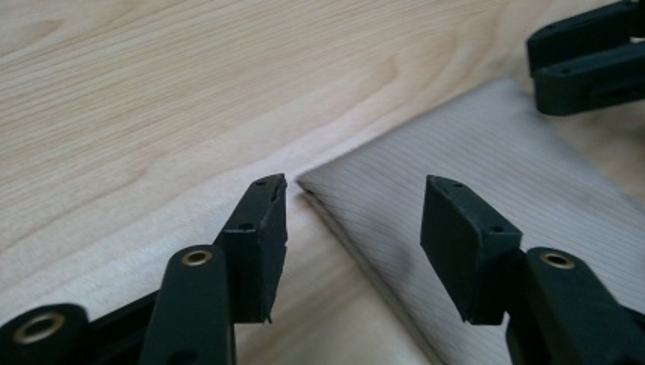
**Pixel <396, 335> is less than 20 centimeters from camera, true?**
yes

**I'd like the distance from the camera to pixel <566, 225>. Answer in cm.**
Somewhere near 14.1 centimeters.

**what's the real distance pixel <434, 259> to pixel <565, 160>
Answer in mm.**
About 117 millimeters apart.

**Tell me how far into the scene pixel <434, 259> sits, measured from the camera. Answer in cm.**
Depth: 9.0 centimeters.

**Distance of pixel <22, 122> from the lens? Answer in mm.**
Its depth is about 126 millimeters.

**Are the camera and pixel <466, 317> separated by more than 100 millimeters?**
no

